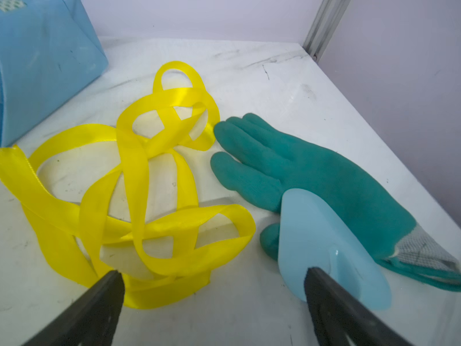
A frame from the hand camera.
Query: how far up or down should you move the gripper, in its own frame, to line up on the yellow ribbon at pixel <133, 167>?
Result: 2.5 centimeters up
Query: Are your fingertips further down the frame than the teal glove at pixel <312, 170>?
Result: yep
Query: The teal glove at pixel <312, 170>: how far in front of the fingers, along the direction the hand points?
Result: approximately 10.6 centimeters
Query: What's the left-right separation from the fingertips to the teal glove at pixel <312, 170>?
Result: 9.6 centimeters to the right
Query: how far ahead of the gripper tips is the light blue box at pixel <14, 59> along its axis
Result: approximately 9.4 centimeters
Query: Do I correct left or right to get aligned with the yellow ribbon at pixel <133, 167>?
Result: left
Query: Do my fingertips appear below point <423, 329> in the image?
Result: nope
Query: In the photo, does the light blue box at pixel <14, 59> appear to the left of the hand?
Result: yep
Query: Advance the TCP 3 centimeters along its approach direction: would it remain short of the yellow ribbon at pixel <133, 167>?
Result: yep
